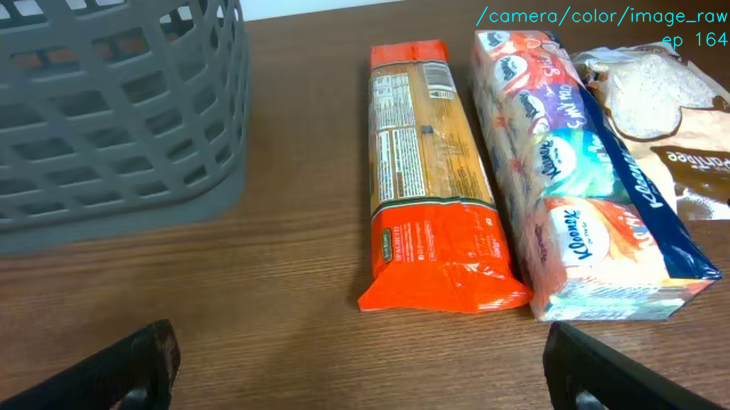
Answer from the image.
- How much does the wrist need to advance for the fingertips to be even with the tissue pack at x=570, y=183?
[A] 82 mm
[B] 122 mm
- [B]
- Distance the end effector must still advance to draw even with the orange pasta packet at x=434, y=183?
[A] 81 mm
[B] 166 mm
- [B]
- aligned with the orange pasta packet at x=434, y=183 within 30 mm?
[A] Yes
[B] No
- [B]
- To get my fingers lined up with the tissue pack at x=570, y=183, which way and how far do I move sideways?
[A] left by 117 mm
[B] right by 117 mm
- [B]
